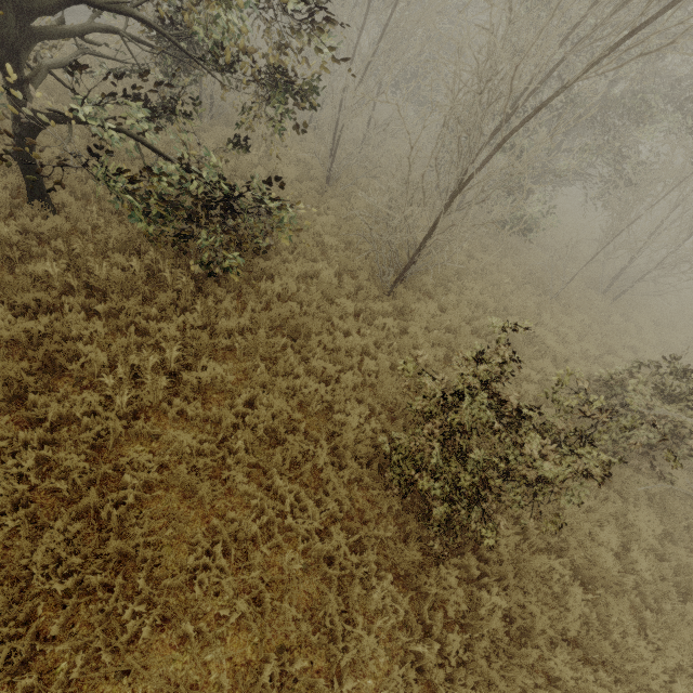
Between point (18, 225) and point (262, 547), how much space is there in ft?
25.2

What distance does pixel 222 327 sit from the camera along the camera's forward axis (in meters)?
6.84

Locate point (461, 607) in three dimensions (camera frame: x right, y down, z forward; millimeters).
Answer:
(1572, 3564, 4723)

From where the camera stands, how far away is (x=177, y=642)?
3.93m

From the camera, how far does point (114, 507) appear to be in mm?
4520

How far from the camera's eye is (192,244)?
7699 mm

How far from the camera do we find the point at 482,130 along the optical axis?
23.9ft

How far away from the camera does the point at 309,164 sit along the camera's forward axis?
1398 cm

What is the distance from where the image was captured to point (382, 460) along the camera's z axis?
5848 millimetres

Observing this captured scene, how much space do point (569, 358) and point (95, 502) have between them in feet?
40.0

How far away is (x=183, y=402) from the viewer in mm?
5852

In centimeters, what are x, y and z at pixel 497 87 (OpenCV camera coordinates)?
(304, -521, 696)

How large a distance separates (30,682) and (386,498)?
4.35 metres

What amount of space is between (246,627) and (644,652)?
583 cm

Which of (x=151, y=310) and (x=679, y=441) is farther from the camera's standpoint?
(x=679, y=441)

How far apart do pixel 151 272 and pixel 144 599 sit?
232 inches

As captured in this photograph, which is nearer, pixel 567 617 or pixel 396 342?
pixel 567 617

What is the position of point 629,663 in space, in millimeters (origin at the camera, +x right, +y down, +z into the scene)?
(4265, 4770, 5219)

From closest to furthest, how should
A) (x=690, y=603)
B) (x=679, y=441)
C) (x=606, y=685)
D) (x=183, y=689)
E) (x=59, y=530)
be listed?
(x=183, y=689)
(x=59, y=530)
(x=606, y=685)
(x=690, y=603)
(x=679, y=441)

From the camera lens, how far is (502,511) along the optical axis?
6.39m

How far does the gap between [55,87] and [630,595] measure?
1889 centimetres

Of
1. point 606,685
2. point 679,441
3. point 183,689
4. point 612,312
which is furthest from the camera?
point 612,312

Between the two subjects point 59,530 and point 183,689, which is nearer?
point 183,689
